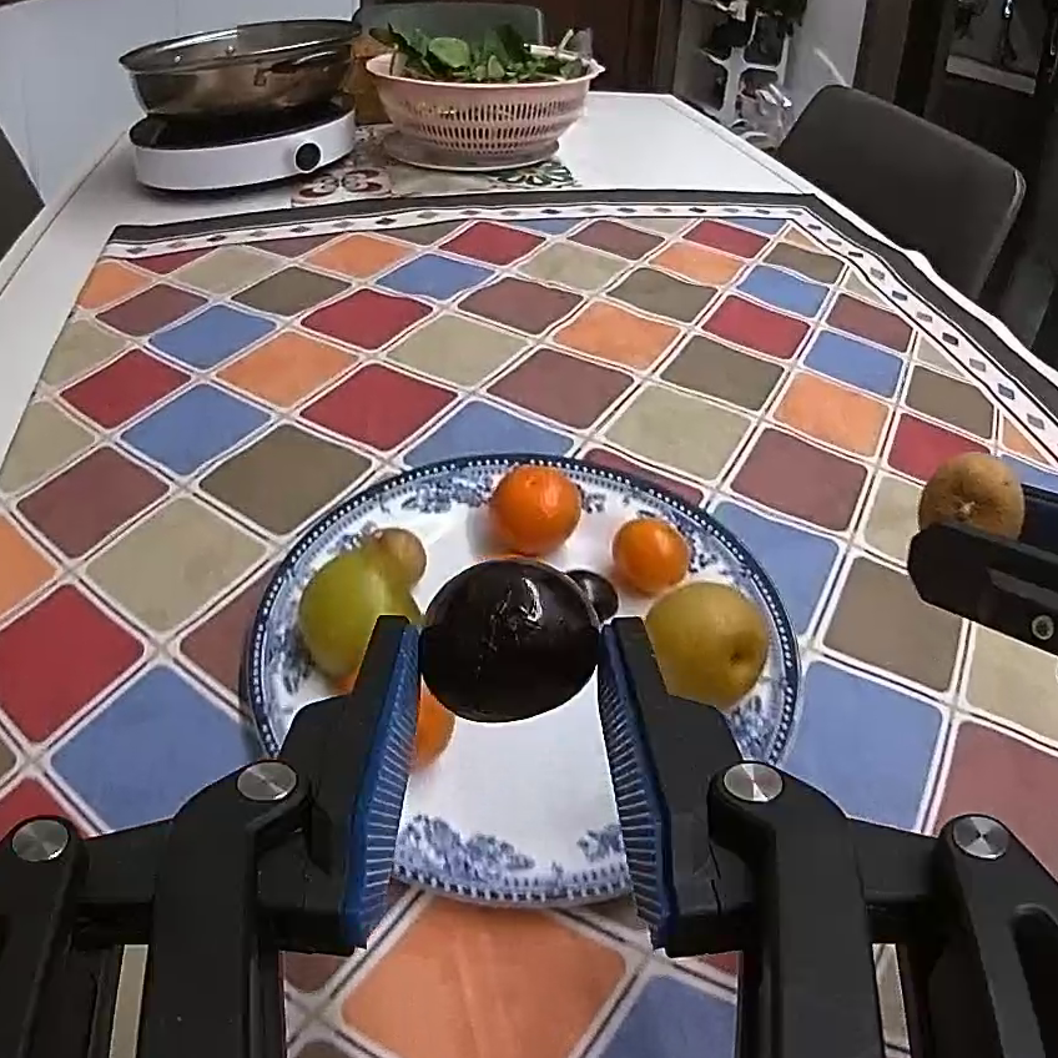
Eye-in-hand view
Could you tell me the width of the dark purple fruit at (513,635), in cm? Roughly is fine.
3
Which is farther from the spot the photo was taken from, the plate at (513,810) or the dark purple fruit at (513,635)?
plate
